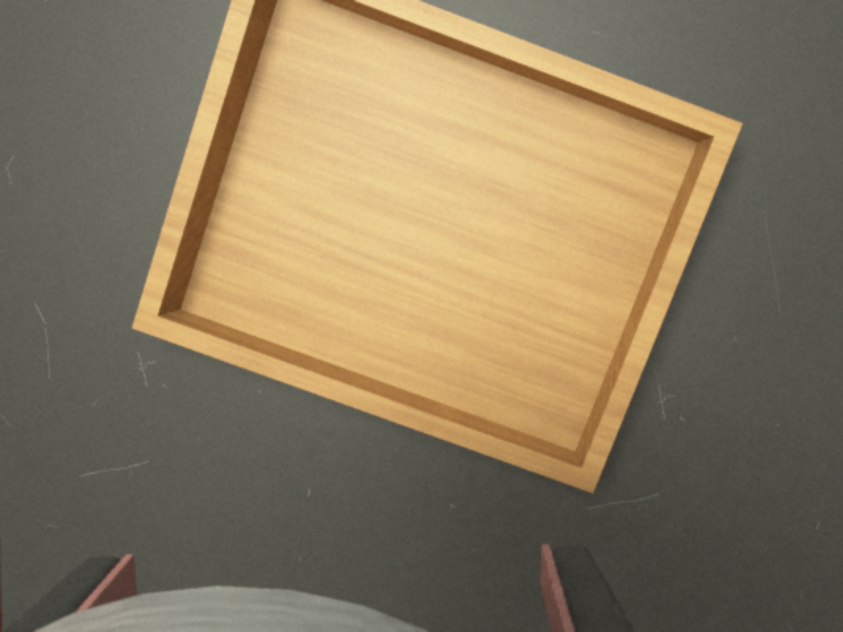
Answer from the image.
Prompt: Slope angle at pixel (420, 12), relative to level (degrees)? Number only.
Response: 0

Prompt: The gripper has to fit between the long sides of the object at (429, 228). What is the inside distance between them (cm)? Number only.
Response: 13.8

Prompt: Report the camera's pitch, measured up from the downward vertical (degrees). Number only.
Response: 9

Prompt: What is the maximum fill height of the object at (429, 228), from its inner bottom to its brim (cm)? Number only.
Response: 2.2

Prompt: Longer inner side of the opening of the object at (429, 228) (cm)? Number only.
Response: 17.8

